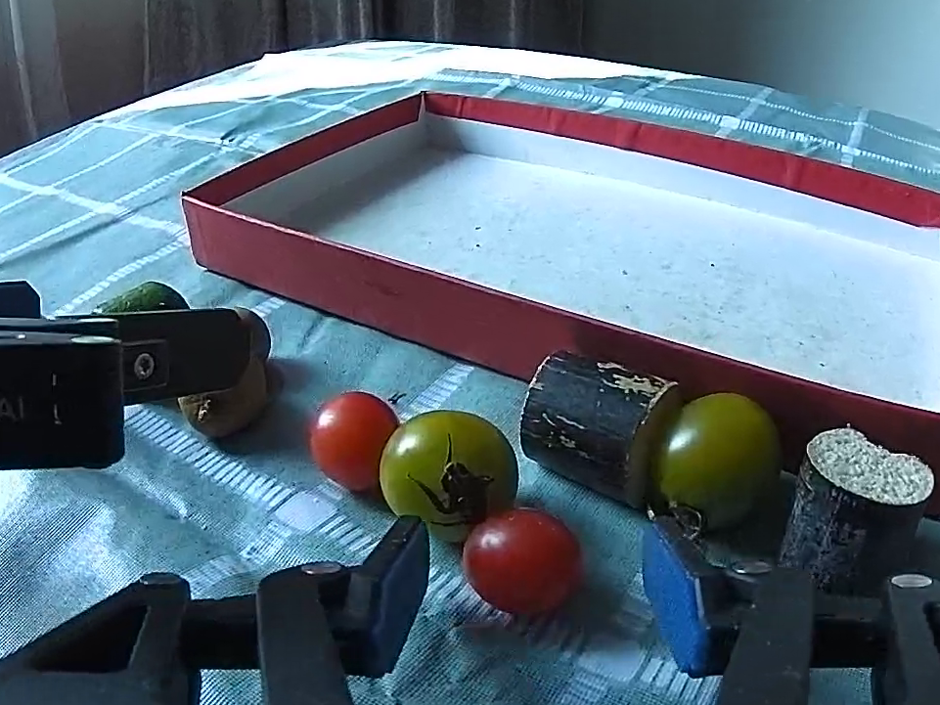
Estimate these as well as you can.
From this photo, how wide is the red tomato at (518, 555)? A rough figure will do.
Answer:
about 3 cm
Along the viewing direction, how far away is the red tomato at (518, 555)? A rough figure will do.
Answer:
about 16 cm
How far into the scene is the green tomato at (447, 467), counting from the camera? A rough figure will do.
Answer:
about 17 cm
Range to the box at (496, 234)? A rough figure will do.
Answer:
about 33 cm
